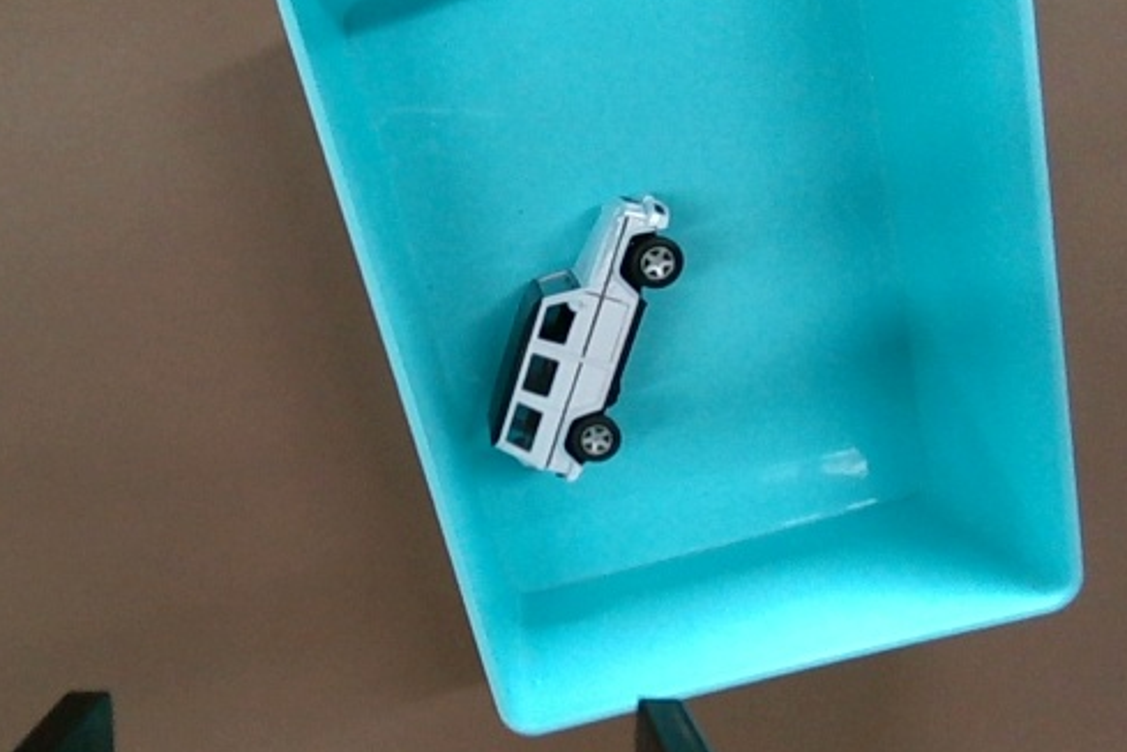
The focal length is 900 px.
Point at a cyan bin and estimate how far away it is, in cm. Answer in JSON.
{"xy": [782, 633], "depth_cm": 39.5}
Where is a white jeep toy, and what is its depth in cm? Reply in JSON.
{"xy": [586, 351], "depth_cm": 38.2}
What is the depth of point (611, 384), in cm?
38.7
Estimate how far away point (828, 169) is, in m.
0.405
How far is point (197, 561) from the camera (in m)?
0.456
